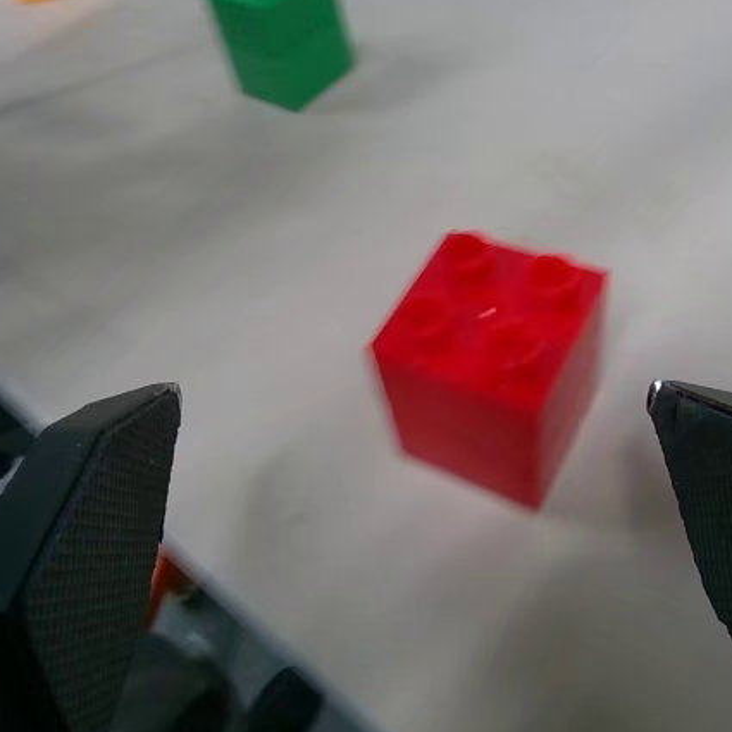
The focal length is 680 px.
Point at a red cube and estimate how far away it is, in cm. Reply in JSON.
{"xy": [486, 352], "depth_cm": 11.1}
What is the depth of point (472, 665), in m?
0.111
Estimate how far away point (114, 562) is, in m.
0.074
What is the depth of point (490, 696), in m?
0.107
